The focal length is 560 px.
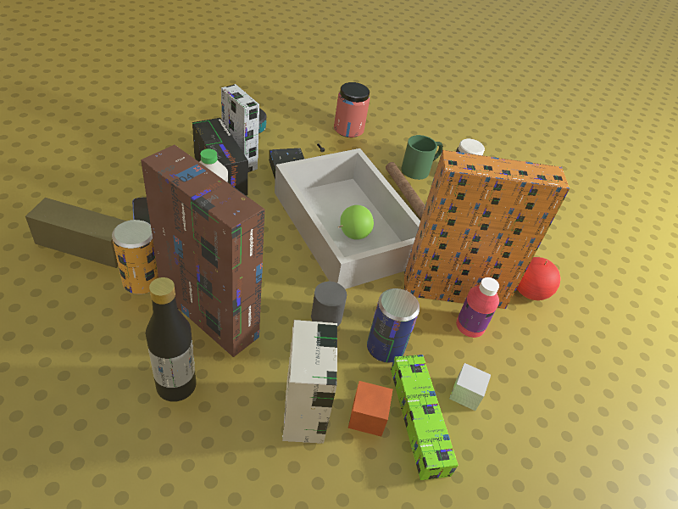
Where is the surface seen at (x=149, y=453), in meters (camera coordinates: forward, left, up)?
(0.793, 0.266, -0.279)

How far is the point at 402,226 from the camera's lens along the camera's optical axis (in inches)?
44.86

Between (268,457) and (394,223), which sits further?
(394,223)

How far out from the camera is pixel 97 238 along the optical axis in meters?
0.976

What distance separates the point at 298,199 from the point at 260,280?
11.62 inches

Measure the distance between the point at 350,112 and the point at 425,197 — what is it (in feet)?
0.910

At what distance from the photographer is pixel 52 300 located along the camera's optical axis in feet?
3.126

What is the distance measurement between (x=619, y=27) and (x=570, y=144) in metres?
0.970

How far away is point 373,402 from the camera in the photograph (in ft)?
2.740

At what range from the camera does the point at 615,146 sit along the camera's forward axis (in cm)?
153.8

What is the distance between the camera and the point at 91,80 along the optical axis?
4.721 feet

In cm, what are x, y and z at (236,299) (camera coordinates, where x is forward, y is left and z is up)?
(82.1, 15.0, -6.5)

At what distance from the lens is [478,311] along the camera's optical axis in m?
0.963

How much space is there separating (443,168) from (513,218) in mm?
149

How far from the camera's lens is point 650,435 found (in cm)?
91.6

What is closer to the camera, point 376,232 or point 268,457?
point 268,457

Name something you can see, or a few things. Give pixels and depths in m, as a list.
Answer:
- box (207, 246): 0.785 m
- bottle (169, 344): 0.753 m
- block (469, 387): 0.884 m

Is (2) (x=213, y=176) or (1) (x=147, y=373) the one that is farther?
(1) (x=147, y=373)
